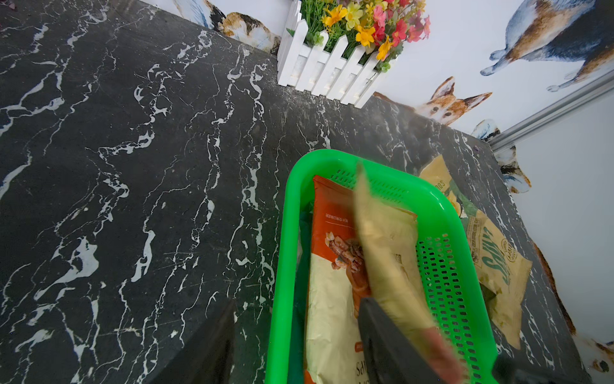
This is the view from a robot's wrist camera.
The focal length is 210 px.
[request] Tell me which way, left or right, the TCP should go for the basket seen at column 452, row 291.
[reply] Right.
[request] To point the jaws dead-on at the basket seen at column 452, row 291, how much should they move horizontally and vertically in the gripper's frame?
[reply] 8.1 inches to the right, then 6.3 inches down.
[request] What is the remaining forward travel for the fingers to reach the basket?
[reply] 5.4 inches.
